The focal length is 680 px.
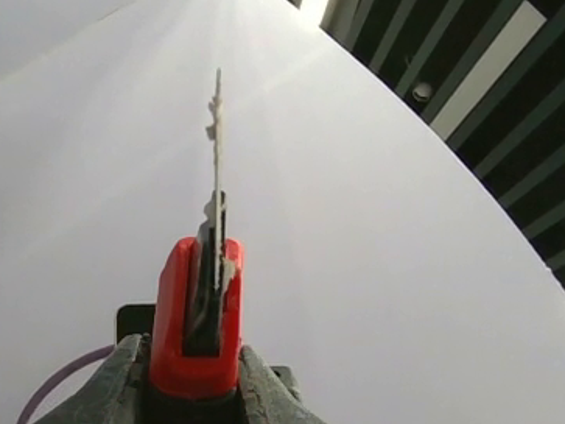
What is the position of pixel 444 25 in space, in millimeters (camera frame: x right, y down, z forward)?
(757, -876, 3419)

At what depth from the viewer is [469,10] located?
3.335m

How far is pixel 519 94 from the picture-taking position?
331.9 cm

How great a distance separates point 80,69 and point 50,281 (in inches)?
12.55

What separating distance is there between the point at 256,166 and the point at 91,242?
0.249 m

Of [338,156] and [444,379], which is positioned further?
[338,156]

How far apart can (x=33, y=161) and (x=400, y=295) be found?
52.2 centimetres

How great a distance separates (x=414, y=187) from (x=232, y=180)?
0.253m

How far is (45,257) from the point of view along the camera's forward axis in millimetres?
840

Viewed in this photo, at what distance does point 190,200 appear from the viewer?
906mm

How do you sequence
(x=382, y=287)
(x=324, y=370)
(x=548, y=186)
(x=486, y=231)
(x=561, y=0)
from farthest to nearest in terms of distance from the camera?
(x=548, y=186) → (x=561, y=0) → (x=486, y=231) → (x=382, y=287) → (x=324, y=370)

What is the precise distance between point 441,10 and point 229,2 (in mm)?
2640

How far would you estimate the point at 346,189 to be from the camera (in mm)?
951

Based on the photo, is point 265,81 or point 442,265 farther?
point 265,81

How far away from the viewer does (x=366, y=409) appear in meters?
0.826

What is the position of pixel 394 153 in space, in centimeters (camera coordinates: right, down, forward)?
(15.4, -8.0, 98.7)

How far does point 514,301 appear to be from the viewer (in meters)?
0.924

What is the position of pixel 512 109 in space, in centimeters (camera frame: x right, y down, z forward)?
(107.1, -46.9, 337.6)

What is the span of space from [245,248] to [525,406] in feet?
1.333

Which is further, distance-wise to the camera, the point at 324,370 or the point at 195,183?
the point at 195,183

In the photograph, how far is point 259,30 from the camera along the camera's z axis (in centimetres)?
103.7

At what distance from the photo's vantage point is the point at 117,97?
95.1 centimetres

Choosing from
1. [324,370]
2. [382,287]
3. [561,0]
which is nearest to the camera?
[324,370]
